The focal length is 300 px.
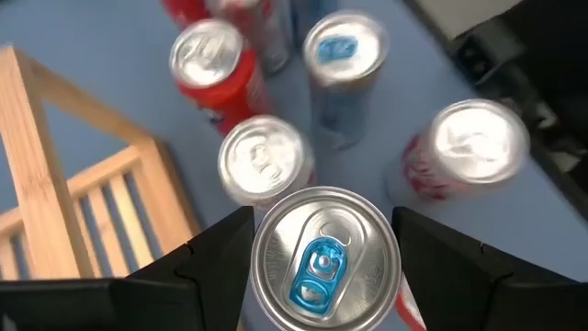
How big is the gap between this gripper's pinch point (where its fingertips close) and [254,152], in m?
0.095

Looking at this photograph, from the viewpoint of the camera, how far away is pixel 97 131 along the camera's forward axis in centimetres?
34.7

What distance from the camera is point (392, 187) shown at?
27.2 cm

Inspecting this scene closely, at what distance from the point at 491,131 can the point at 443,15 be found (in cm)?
23.4

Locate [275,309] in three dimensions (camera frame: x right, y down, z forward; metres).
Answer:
(-0.007, 0.045, 0.095)

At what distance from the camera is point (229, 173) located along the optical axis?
191 mm

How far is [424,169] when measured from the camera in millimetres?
193

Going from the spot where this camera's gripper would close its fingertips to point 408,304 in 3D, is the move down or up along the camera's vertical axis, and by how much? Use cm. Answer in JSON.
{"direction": "down", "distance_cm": 5.6}

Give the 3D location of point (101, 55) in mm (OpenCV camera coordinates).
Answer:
(-252, -146, 380)

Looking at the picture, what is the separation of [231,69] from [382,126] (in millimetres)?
173

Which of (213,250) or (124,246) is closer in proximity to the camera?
(213,250)

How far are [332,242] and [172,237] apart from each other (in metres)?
0.223

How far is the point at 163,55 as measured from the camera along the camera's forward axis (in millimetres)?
369

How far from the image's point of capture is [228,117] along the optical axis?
0.796 feet

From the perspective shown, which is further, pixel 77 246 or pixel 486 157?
pixel 486 157

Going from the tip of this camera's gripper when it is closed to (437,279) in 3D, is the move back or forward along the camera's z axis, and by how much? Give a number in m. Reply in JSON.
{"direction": "back", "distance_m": 0.035}

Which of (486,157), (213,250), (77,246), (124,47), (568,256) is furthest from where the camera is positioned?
(124,47)

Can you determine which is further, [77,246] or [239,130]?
[239,130]

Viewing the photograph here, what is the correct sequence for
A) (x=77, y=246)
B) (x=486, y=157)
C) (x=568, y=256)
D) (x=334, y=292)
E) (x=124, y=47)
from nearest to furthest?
1. (x=334, y=292)
2. (x=77, y=246)
3. (x=486, y=157)
4. (x=568, y=256)
5. (x=124, y=47)

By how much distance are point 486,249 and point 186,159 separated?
306 millimetres

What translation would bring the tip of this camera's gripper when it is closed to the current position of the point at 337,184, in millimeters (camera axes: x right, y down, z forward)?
(31, -3, 191)

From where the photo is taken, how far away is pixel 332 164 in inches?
12.11

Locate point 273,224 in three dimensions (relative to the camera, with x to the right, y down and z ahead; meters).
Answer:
(-0.008, 0.019, 0.102)

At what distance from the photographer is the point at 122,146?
0.337 m

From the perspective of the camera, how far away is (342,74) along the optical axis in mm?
189

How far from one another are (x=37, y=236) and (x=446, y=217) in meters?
0.300

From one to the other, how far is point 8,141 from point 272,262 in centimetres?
16.0
